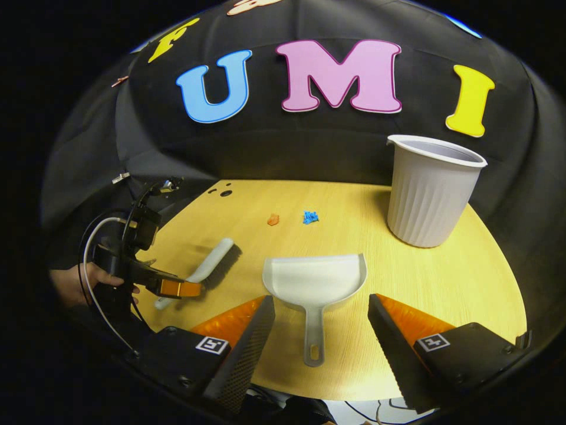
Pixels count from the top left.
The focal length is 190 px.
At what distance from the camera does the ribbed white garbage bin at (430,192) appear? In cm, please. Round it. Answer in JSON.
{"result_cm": 27}
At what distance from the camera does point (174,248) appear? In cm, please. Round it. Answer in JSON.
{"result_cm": 52}
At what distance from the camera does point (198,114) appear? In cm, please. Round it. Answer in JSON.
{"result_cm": 61}
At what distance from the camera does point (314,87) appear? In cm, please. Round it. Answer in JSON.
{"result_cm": 45}
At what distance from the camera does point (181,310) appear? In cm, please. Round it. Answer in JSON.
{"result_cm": 33}
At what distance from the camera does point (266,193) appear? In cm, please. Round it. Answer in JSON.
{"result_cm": 72}
